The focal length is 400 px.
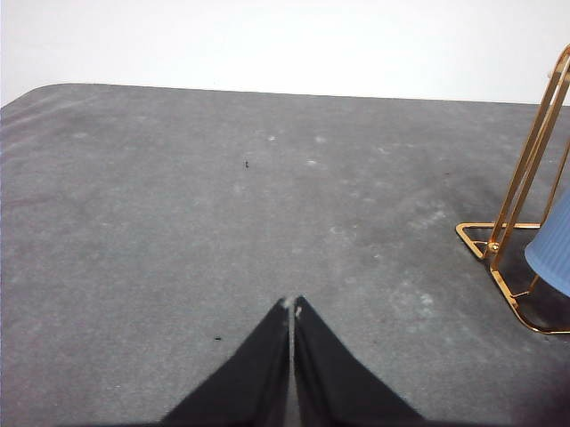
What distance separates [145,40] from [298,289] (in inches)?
21.29

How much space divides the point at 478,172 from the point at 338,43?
1.071ft

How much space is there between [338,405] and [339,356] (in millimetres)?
16

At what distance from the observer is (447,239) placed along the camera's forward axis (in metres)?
0.366

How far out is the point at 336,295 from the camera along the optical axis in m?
0.297

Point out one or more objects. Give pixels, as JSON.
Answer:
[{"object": "cupboard", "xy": [521, 209]}]

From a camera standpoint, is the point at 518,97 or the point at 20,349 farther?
the point at 518,97

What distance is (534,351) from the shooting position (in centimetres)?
26.5

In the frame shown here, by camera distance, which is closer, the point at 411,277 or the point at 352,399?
the point at 352,399

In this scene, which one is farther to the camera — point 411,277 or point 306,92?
point 306,92

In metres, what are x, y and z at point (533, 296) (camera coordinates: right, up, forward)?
(0.183, -0.063, 0.308)

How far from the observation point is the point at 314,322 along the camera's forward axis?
0.103 m

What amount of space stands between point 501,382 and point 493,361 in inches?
0.61

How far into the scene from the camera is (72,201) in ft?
1.255

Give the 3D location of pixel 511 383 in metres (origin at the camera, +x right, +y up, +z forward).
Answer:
(0.132, -0.102, 0.243)

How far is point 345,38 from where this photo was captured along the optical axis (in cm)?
66.3

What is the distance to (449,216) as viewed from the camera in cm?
39.9

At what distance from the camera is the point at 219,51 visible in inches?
26.16
